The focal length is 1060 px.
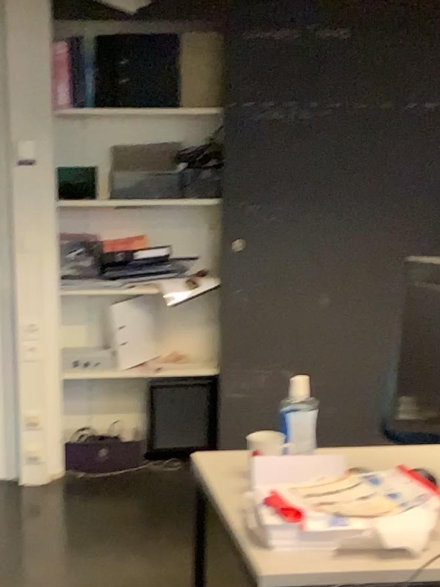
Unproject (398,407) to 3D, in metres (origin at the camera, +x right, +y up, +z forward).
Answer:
(0.38, -0.25, 2.27)

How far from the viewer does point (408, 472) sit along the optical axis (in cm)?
227

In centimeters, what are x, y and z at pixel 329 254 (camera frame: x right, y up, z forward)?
(50, 17, 492)

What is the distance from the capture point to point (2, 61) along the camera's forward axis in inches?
175

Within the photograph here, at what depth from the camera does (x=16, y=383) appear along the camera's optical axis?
4.61m

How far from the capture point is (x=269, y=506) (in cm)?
210

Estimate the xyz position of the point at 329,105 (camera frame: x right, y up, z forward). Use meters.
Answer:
(0.48, 0.83, 4.83)

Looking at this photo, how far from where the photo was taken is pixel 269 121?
4.79 metres

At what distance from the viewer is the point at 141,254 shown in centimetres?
485

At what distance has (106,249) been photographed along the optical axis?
4841 millimetres

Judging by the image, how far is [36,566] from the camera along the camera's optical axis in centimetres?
374

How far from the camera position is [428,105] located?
493 centimetres
